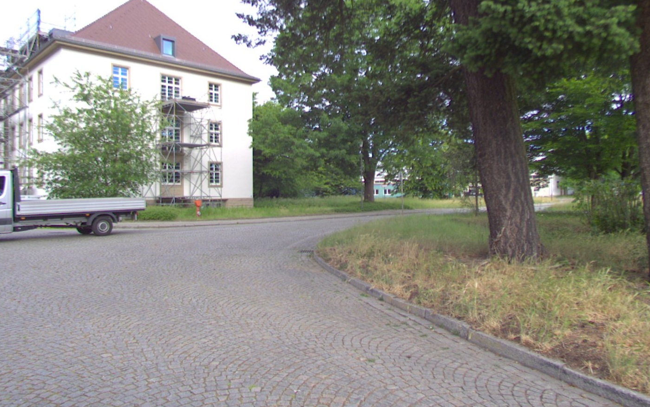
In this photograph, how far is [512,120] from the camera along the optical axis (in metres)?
6.75

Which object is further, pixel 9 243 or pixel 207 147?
pixel 207 147

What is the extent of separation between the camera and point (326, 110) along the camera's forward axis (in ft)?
121

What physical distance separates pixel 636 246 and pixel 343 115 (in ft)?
104

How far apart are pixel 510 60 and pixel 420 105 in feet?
9.16

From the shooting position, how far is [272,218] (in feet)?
93.7

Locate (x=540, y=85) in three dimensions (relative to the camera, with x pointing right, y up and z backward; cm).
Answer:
(253, 136, -553)

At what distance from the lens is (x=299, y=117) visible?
116 feet

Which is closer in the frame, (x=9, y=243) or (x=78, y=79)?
(x=9, y=243)

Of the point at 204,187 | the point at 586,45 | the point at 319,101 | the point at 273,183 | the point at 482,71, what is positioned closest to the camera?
the point at 586,45

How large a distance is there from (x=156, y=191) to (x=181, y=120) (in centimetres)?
619

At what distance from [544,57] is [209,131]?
1331 inches

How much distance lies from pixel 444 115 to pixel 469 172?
607 inches

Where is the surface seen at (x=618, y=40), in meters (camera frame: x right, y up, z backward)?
(2.86, 1.55, -4.59)

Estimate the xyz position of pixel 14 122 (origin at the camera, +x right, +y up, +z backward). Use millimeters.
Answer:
(-28609, 7190, -41323)

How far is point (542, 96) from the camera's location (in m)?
5.67

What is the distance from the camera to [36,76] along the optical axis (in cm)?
3609

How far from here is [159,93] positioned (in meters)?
36.9

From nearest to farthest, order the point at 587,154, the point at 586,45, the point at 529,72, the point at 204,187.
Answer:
the point at 586,45, the point at 529,72, the point at 587,154, the point at 204,187

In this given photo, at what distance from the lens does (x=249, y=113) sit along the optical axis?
43383mm

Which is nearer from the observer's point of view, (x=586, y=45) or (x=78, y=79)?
(x=586, y=45)

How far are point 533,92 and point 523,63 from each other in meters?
0.47

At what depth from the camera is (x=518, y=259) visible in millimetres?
6676
